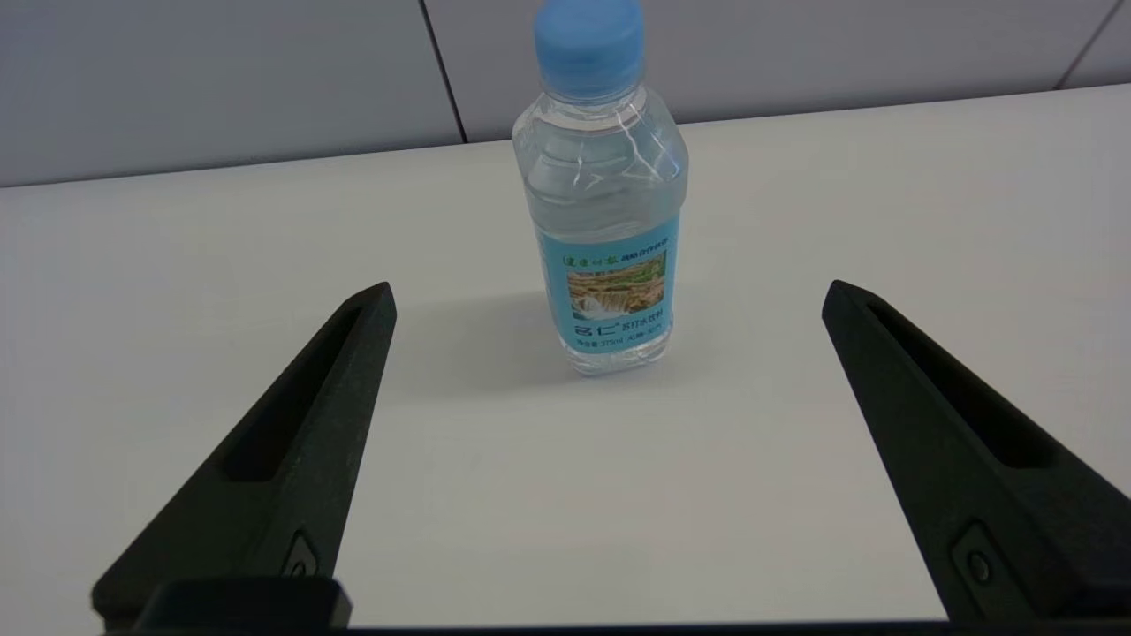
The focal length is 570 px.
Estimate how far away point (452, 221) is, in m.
0.366
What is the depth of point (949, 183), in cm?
34.7
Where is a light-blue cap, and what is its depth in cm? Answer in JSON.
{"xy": [587, 29], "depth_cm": 16.2}
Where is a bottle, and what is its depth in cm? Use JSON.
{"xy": [598, 142], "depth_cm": 18.2}
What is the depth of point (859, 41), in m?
0.350
